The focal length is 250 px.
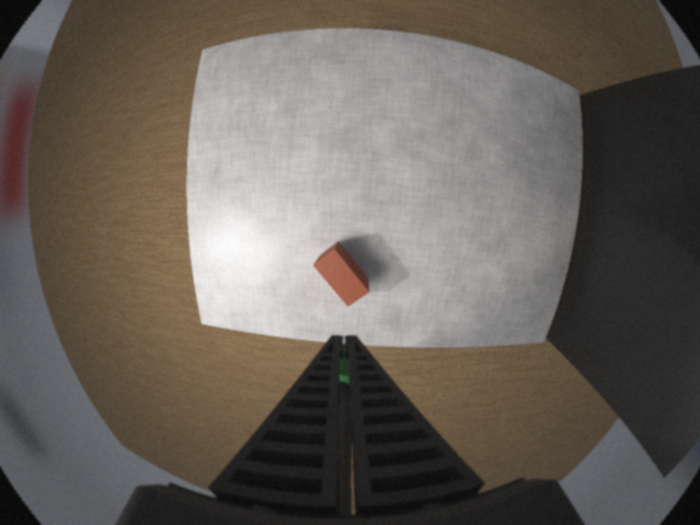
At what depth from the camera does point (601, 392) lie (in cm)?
25.7

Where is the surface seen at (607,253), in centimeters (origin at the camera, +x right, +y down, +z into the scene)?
(50.0, -1.7, 30.5)

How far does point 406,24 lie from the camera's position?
882mm

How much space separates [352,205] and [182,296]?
1.522 m

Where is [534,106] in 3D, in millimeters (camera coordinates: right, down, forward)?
(339, -287, 313)

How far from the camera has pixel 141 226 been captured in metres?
1.269

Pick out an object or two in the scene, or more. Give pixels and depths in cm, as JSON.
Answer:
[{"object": "block", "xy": [342, 274], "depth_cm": 36.0}]

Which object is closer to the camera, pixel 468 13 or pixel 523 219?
pixel 523 219

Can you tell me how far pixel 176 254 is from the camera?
1.309 metres

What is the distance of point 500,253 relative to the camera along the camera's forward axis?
39.6 cm

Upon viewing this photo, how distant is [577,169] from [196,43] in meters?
1.915

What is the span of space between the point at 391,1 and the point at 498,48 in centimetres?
65.1

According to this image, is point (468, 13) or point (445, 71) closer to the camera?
point (445, 71)

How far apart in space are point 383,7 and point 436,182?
4.407ft

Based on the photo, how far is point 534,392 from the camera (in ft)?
4.934

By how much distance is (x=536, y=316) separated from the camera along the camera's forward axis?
42.8cm

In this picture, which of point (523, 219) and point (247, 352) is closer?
point (523, 219)

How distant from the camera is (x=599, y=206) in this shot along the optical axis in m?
0.322
